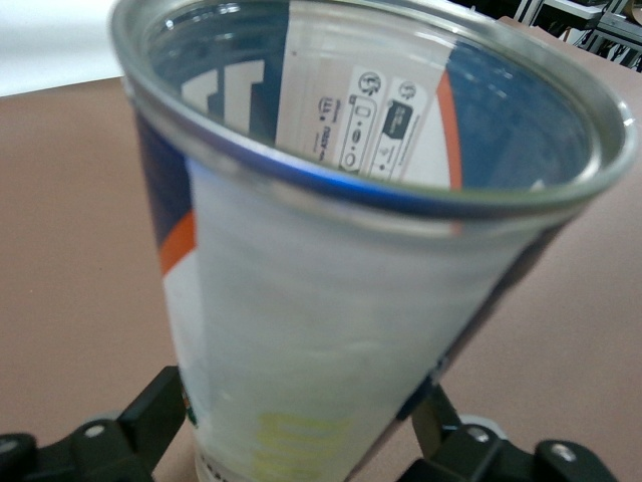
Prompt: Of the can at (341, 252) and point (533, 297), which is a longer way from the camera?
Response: point (533, 297)

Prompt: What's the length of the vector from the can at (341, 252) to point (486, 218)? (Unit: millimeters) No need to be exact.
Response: 29

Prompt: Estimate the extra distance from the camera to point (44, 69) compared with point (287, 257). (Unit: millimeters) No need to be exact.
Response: 377

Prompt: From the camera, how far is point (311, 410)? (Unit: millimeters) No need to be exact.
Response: 91

